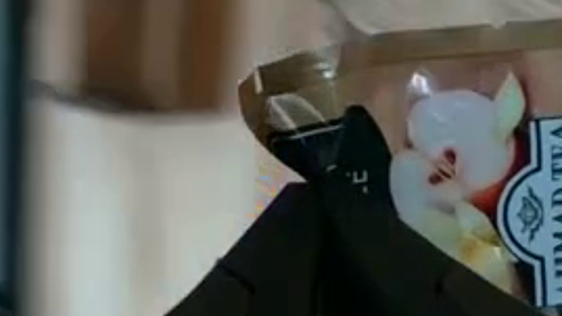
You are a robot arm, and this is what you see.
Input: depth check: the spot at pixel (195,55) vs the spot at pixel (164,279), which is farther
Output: the spot at pixel (164,279)
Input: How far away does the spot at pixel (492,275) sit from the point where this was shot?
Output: 4.5 inches
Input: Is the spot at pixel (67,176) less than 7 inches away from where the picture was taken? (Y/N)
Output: N
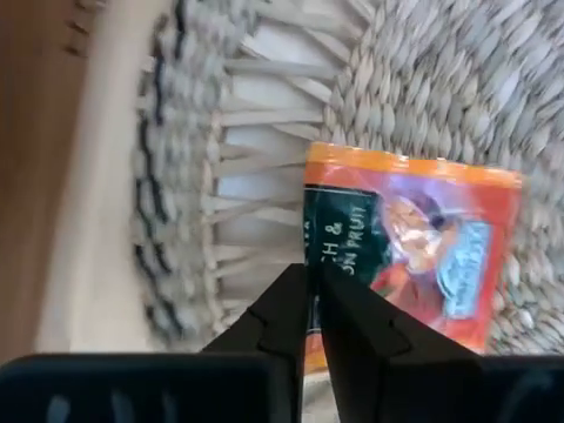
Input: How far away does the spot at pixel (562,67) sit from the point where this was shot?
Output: 4.9 inches
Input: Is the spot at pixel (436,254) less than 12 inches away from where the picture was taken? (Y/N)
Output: Y
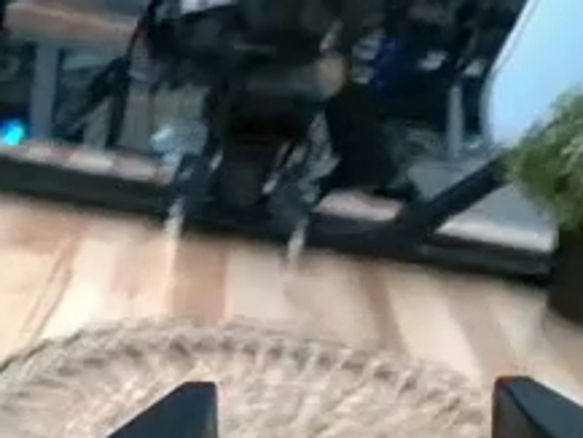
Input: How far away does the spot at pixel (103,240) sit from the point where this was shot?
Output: 27.7 inches
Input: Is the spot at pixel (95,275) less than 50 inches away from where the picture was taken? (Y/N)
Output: Y
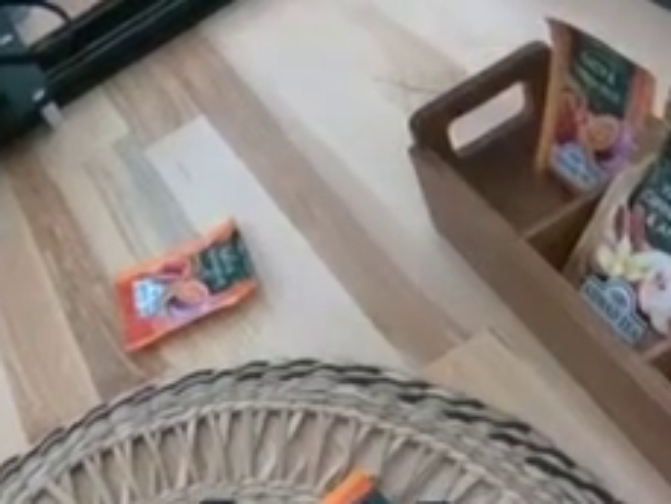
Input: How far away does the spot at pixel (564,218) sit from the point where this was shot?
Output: 15.5 inches
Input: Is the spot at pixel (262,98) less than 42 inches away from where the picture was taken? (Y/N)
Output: Y
